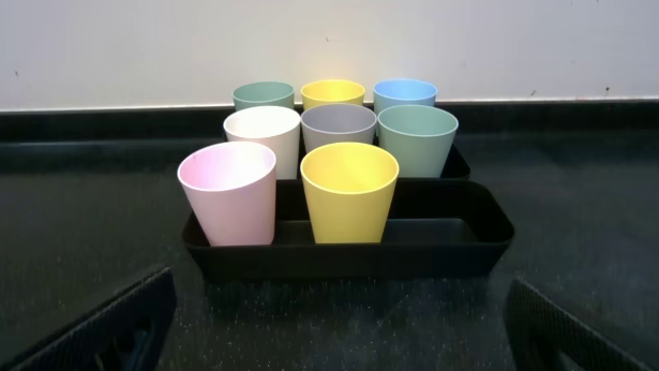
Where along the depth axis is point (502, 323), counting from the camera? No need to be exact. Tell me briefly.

0.25 meters from the camera.

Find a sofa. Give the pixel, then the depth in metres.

I can't answer that: there isn't a sofa in the photo.

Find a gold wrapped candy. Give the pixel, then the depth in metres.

There isn't a gold wrapped candy in this view.

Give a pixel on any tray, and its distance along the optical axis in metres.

(350, 258), 0.27 meters

